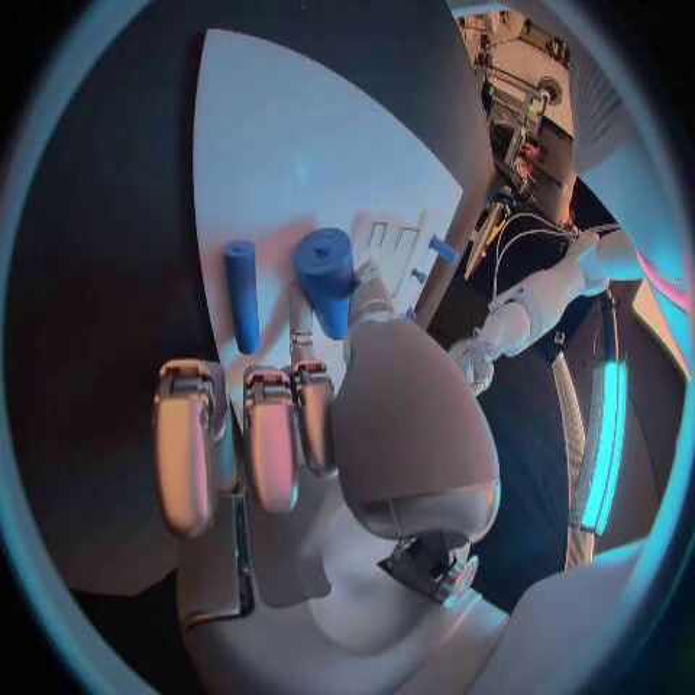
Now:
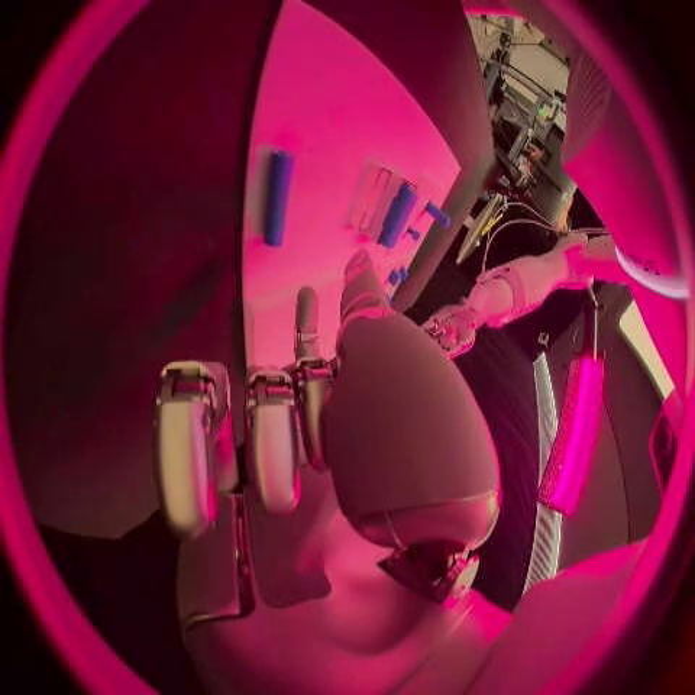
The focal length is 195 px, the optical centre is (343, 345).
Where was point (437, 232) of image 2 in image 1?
[443, 265]
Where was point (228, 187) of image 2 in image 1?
[185, 293]
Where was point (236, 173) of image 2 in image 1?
[191, 275]
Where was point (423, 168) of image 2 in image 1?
[423, 203]
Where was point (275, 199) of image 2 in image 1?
[239, 302]
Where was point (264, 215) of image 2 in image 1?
[234, 312]
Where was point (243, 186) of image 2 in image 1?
[203, 287]
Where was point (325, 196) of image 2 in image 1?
hidden
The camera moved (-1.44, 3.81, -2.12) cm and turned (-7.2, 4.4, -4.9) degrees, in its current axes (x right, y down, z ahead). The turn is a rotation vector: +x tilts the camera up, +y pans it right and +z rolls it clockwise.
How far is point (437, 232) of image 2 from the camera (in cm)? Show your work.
Same point in image 1: (443, 265)
Lens distortion: too large to triangulate
Depth by eye ≈ 43.9 cm
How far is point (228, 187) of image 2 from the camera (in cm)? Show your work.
Same point in image 1: (185, 293)
Lens distortion: too large to triangulate
Depth by eye ≈ 9.0 cm
